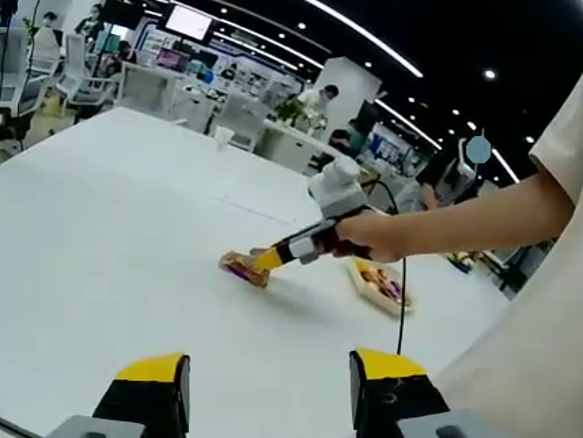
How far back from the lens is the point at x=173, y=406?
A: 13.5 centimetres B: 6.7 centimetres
B
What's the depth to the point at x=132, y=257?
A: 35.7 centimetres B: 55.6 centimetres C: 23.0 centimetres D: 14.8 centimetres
A
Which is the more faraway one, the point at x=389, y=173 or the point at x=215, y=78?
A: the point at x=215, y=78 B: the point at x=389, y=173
A
